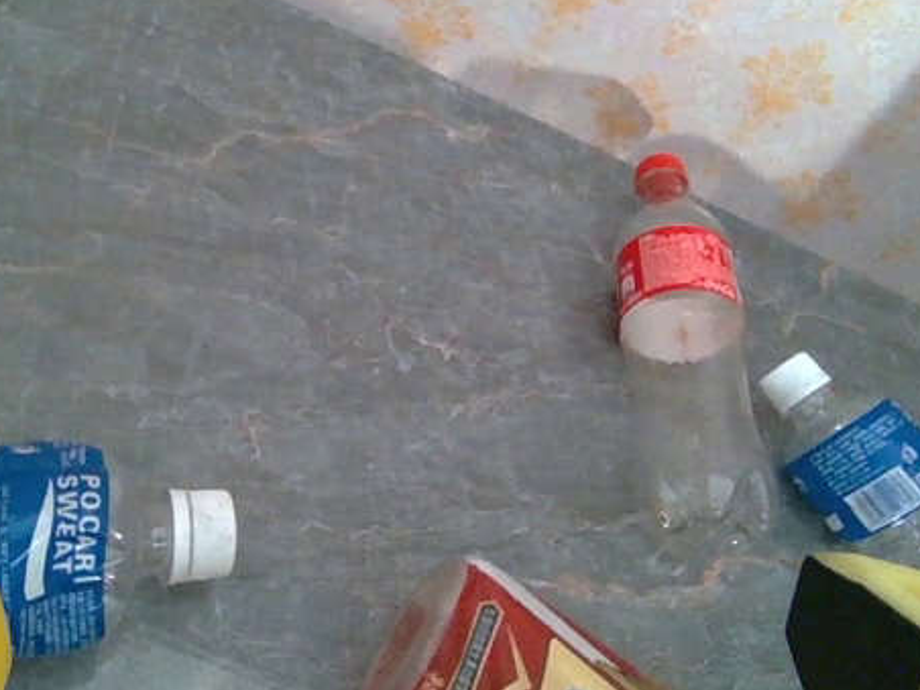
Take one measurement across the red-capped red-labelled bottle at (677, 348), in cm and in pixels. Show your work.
True span: about 5.8 cm
Edge pixels: (626, 358), (742, 337)
Span in pixels = sqrt((742 - 626)^2 + (358 - 337)^2) = 118 px
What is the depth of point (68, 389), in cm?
32.3
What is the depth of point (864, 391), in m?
0.491
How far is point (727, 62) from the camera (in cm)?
48.3
